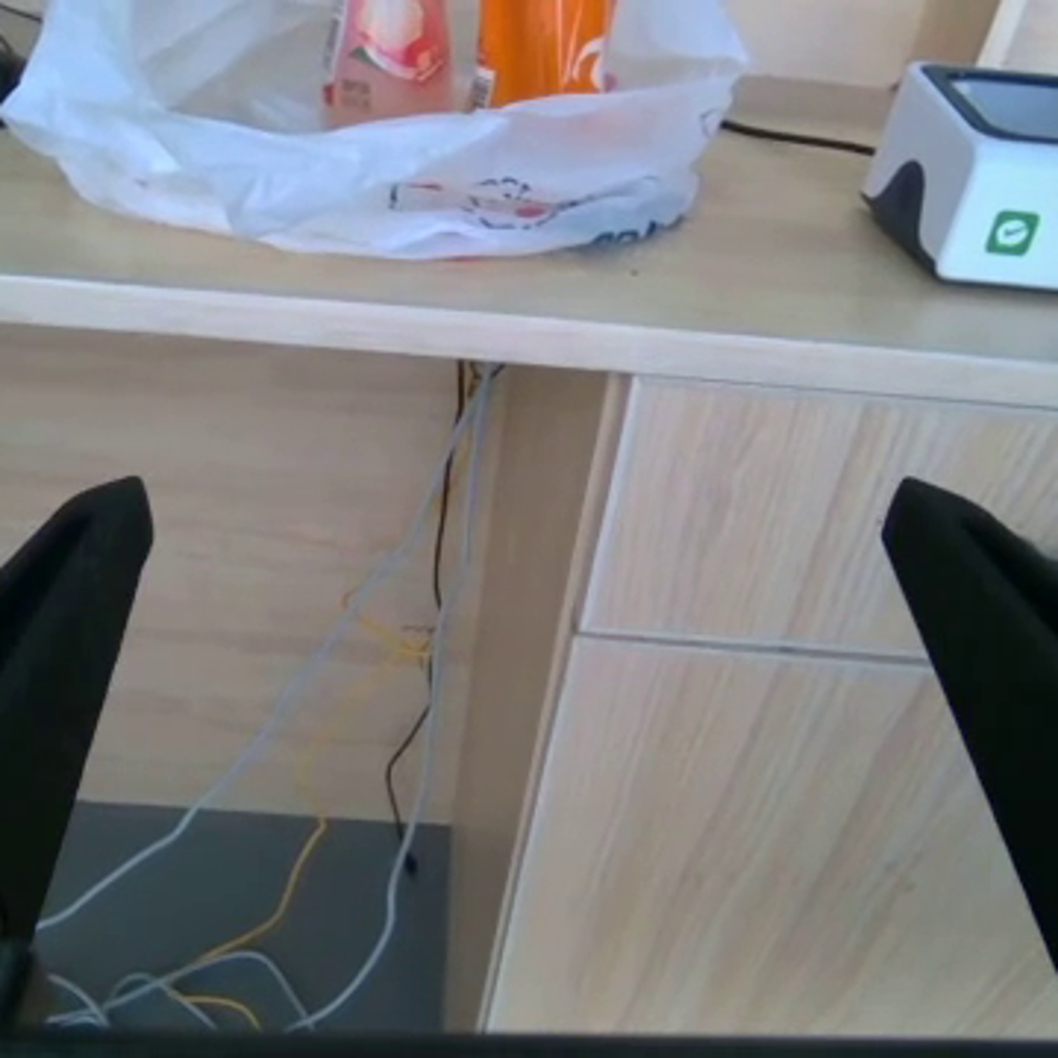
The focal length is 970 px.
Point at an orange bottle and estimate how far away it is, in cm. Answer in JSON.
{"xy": [518, 72], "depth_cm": 42.5}
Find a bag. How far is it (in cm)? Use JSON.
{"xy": [445, 192], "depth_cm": 36.8}
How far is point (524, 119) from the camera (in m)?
0.378
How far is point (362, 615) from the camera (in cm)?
108.8
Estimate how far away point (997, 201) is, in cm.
40.1
